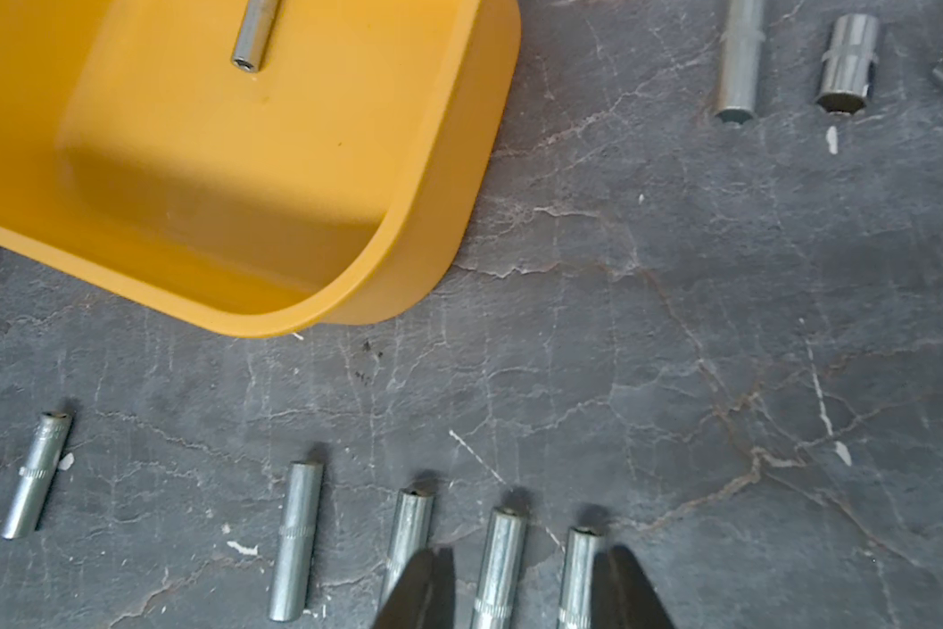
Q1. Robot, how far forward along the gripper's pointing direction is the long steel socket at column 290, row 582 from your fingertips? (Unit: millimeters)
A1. around 69 mm

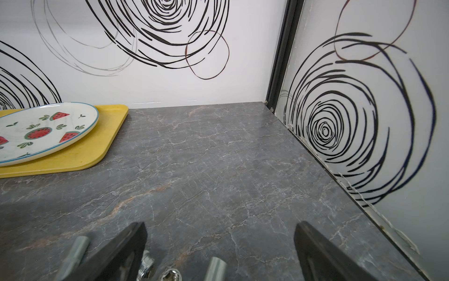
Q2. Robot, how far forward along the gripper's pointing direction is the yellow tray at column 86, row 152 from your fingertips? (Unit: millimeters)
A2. around 186 mm

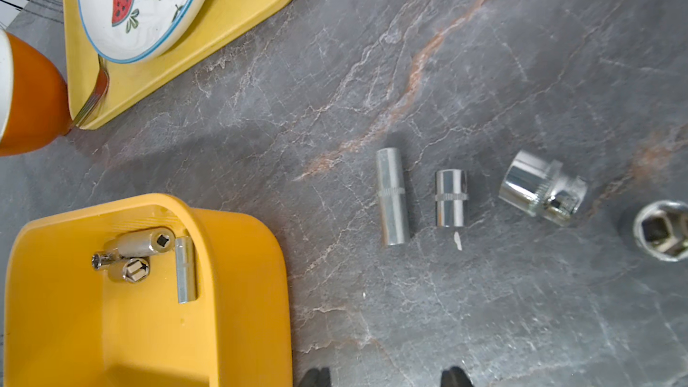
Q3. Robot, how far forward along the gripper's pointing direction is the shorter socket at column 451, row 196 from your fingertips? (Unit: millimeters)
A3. around 74 mm

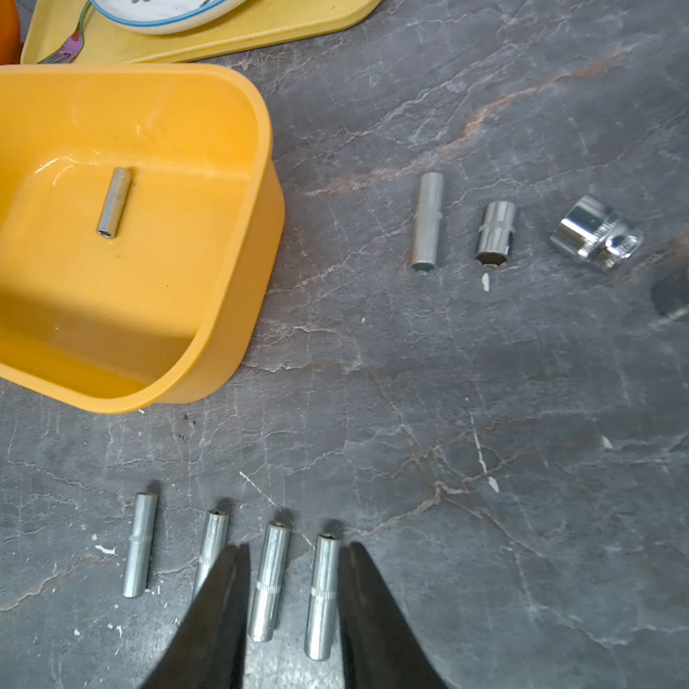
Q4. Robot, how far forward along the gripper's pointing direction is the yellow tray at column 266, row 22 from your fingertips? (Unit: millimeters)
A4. around 273 mm

